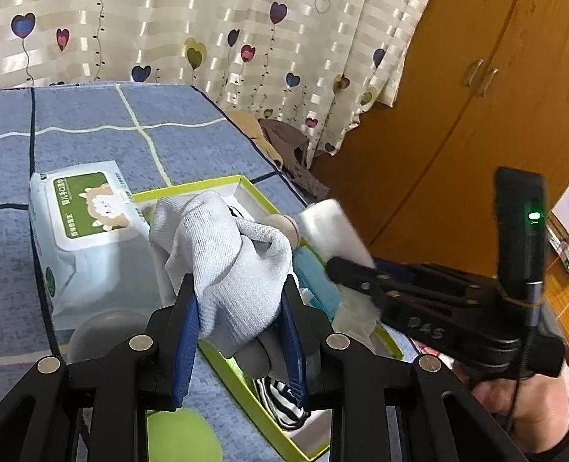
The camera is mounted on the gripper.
Pixel <185, 154> is how far from the camera, in cm?
Answer: about 40.7 centimeters
Relative to the camera, is pixel <469, 251> nearer than pixel <112, 67>? (Y/N)
Answer: N
By what amount is pixel <301, 174> deeper than pixel <85, 195>, in cm?
Answer: about 70.8 centimeters
Please tell me the depth of pixel <348, 391> as seen from the camera. Use cm.
Answer: about 6.4 centimeters
How far does pixel <234, 155> lie from the point of view of this shot, in cm?
Answer: about 44.6 centimeters
Pixel <185, 154> to pixel <348, 391>, how far, in cm?
Answer: about 40.2 centimeters
From pixel <112, 67>, how far is pixel <301, 174>, in cm?
Answer: about 59.7 centimeters
